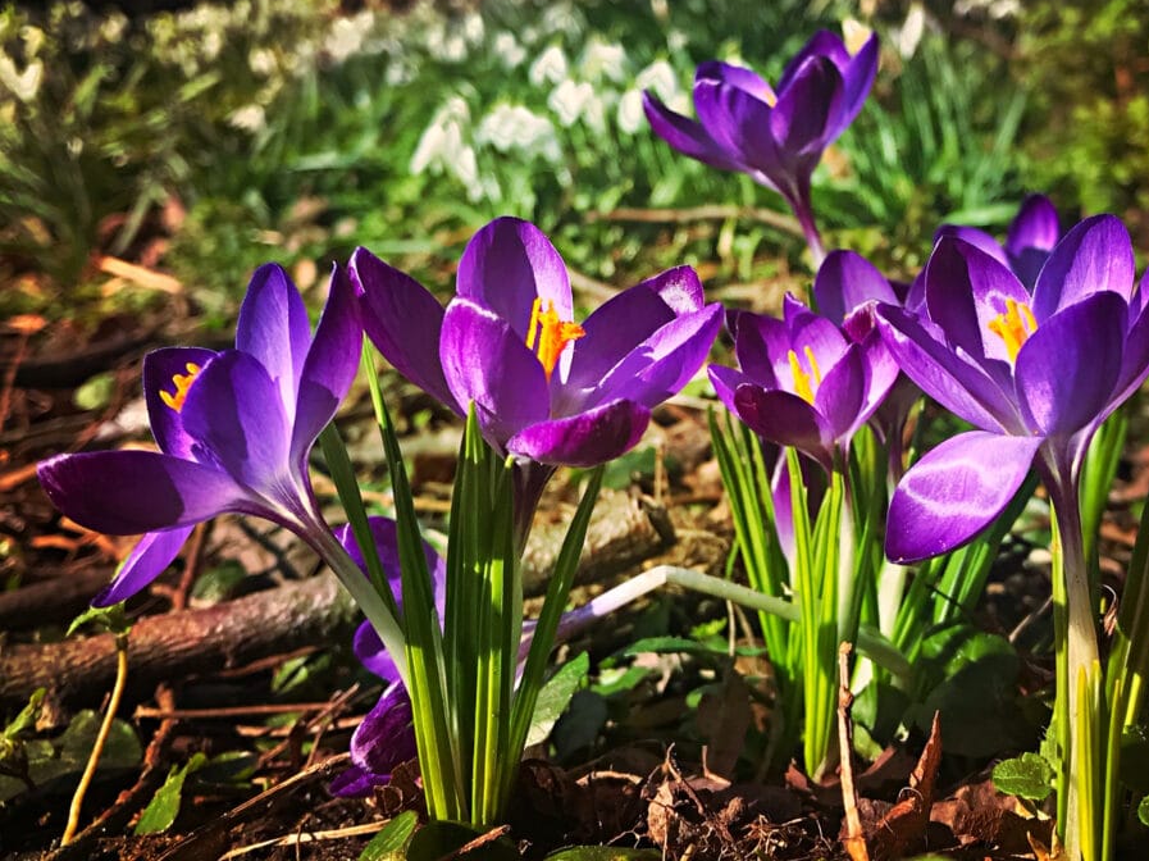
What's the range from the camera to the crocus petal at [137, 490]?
24.2 cm.
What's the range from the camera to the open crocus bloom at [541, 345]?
26.1 cm.
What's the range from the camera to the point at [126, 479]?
24.1 cm.
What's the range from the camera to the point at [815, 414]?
27.0 cm.
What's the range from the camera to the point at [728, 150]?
35.5 cm.
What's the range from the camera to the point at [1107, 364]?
23.3 cm.
